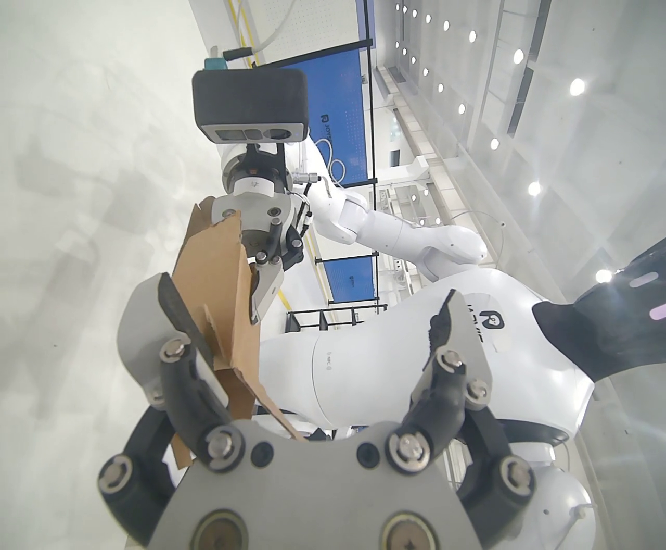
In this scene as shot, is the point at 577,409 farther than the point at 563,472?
Yes

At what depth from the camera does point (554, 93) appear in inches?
121.18

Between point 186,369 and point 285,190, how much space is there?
0.730ft

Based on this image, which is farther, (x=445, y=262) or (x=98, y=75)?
(x=445, y=262)

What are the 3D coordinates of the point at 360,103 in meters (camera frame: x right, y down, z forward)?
(0.456, -1.886, 2.608)

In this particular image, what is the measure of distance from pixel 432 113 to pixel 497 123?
1891 millimetres

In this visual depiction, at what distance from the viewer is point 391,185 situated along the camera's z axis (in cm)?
593.1

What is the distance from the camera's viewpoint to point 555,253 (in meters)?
3.61

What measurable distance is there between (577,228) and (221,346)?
4866 millimetres

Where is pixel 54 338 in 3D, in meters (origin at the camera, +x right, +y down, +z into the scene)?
(-0.240, 0.053, 0.210)

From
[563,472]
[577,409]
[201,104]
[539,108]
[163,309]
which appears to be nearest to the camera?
[163,309]

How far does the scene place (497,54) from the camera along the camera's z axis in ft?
12.13

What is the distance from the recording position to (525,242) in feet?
13.07

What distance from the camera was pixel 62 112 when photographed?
0.734 ft

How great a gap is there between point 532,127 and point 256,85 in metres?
5.23

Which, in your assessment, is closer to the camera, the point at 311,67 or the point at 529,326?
the point at 529,326

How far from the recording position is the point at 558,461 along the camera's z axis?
338 mm

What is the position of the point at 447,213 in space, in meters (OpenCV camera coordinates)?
(2.788, -1.421, 5.294)

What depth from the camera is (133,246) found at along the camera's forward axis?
310 millimetres

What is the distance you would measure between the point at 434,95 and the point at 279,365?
23.245 feet

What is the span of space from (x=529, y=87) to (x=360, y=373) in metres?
5.24

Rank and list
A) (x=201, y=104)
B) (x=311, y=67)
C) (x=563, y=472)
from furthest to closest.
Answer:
(x=311, y=67), (x=563, y=472), (x=201, y=104)

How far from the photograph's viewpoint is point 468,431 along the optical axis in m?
0.07
